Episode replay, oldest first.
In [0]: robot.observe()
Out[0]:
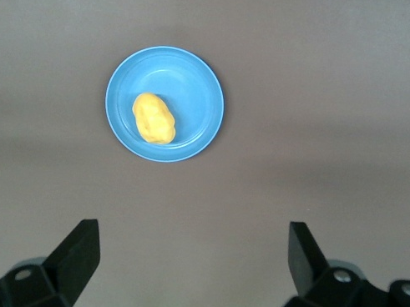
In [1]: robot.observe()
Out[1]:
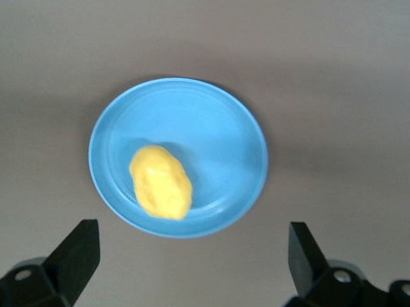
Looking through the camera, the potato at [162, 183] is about 0.333 metres away.
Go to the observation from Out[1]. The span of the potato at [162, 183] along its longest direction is 0.082 metres.
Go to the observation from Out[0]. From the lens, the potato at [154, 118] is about 0.514 metres away.
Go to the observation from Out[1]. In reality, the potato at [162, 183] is 0.058 metres wide.
